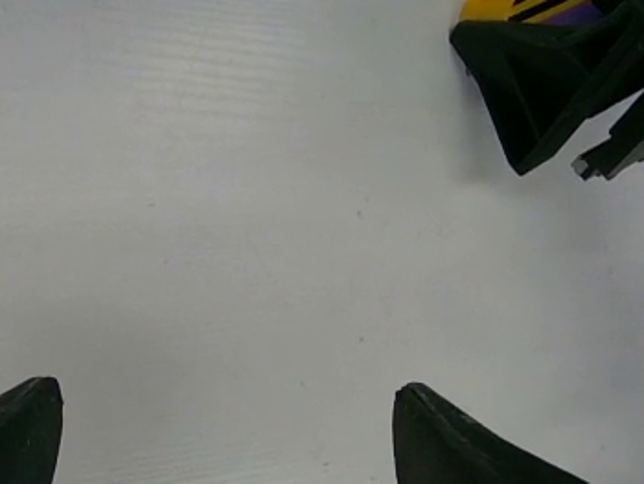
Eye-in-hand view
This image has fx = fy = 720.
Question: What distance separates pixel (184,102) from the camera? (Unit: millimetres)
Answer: 305 mm

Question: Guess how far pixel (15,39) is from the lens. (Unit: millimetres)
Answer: 267 mm

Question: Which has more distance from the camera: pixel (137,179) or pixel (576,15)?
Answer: pixel (576,15)

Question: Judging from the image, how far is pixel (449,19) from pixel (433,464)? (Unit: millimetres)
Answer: 288 mm

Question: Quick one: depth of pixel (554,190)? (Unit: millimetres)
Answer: 423 mm

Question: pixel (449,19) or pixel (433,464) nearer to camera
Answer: pixel (433,464)

